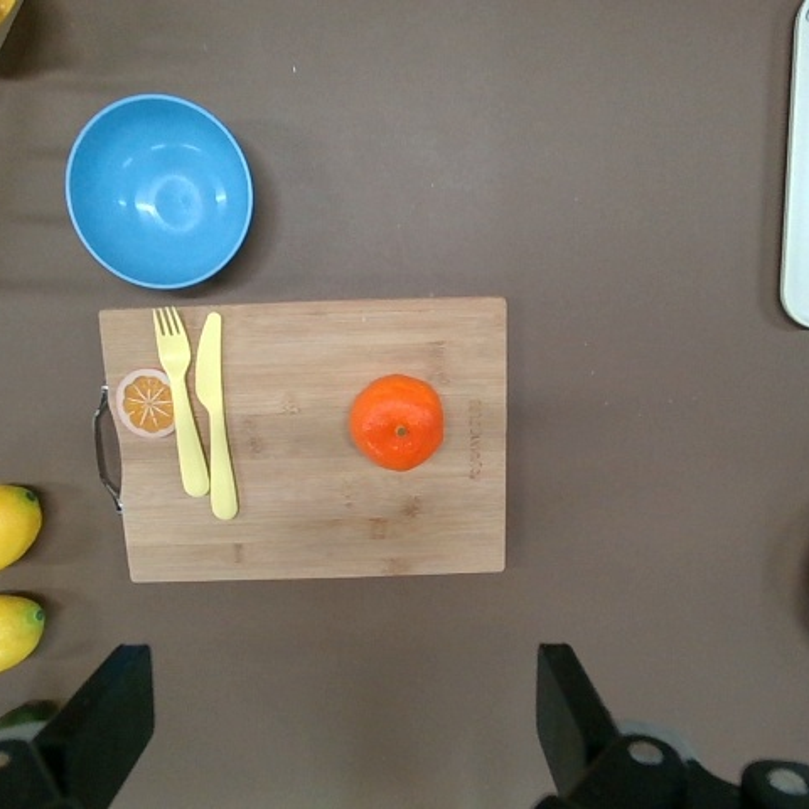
Input: To pick up the orange located at <395, 417>, how wide is it across, in millimetres? Format: JSON
Output: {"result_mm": 72}
Input: How much distance separates the camera from the wooden cutting board, in millimetres? Format: JSON
Output: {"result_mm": 562}
Input: Give me the direct distance from the yellow knife located at <208, 358> to the wooden cutting board located at <324, 514>. (in millimetres) Format: JSON
Output: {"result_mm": 164}
